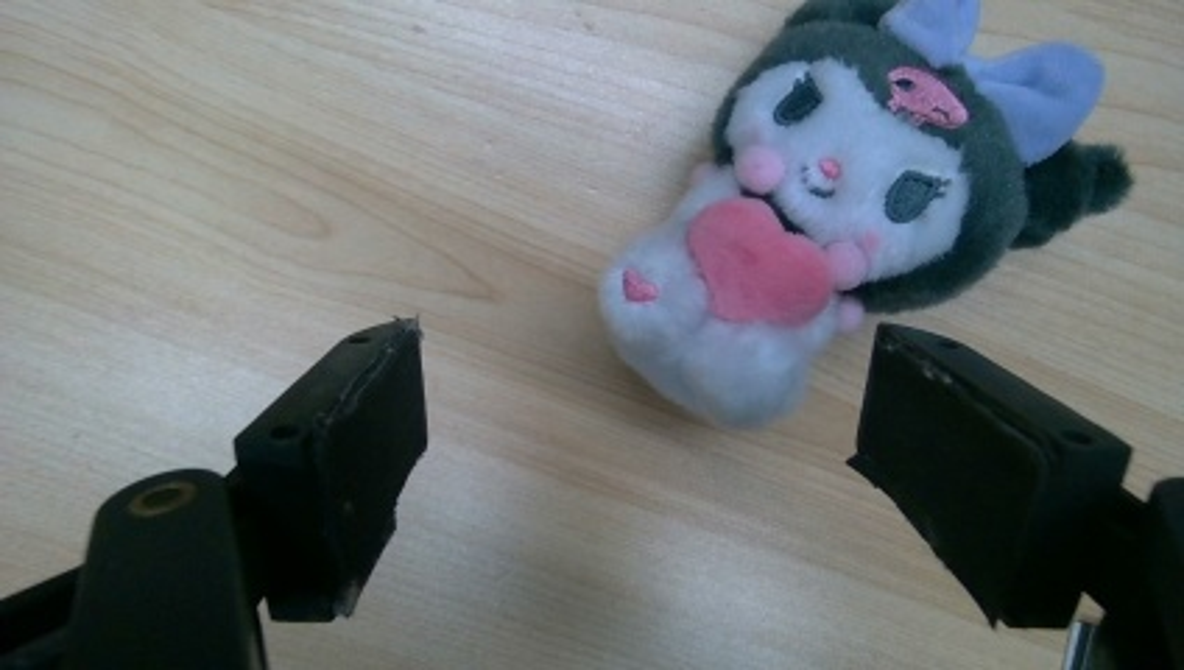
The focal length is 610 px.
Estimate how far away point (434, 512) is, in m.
0.168
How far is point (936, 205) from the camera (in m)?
0.129
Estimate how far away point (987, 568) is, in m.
0.073
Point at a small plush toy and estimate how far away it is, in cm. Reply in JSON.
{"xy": [822, 210], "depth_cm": 13.0}
